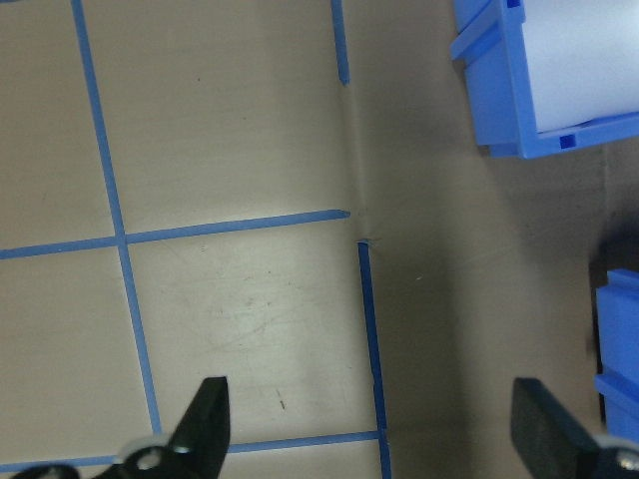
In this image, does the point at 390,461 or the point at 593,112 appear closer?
the point at 593,112

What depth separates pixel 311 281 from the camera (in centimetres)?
46.8

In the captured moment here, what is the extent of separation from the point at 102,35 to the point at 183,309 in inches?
10.87

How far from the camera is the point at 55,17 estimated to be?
1.423 feet

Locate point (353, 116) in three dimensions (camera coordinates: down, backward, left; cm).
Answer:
(-11.8, -44.1, -2.9)

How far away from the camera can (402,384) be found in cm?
48.2

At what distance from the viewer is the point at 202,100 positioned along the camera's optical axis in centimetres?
44.3

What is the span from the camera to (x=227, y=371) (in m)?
0.485

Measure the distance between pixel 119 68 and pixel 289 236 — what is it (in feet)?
0.745

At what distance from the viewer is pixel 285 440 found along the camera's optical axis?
49.6cm

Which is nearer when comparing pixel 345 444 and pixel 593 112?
pixel 593 112

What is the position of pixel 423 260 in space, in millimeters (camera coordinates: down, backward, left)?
(21, -461, -100)

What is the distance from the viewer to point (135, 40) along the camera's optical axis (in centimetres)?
43.6

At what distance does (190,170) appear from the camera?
453mm

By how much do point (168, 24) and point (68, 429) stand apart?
0.435 meters

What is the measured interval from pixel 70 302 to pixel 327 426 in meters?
0.299

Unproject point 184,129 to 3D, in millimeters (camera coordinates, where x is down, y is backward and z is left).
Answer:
(-107, -447, 135)

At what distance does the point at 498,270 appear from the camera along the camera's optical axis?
461 millimetres

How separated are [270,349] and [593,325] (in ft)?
1.083

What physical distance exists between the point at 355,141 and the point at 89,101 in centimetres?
26.0
